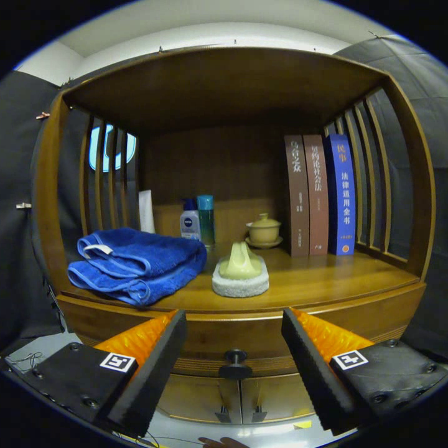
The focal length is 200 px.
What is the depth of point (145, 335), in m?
0.099
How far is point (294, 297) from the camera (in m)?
0.217
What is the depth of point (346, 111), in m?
0.321
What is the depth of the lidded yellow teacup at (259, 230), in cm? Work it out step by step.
Real span ≈ 6.9 cm
Edges: (247, 230), (279, 230)
Span in pixels = 279 − 247 = 32 px
Distance from the camera = focal length × real span ÷ span in pixels = 200 × 6.9 ÷ 32 = 43.1 cm
